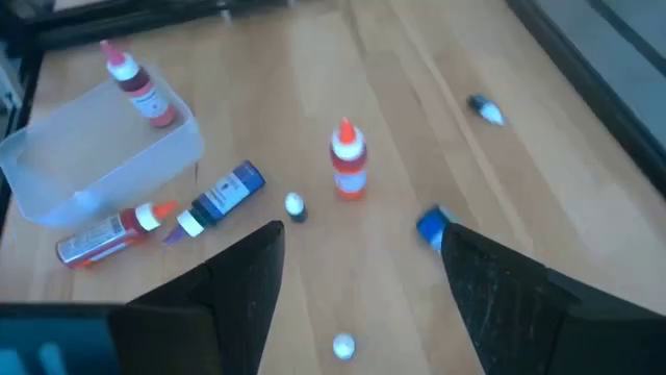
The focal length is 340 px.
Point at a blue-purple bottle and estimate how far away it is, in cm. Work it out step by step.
Pixel: (241, 182)
Edges: (165, 243), (257, 170)
Span in the image = √((257 - 165)² + (243 - 170)²) = 117 px
Actual span ≈ 12.2 cm
Distance from the camera = focal length · actual span / span in the image = 340 · 12.2 / 117 = 35.5 cm
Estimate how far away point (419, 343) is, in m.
0.303
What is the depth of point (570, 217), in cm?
34.5
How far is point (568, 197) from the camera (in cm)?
35.6
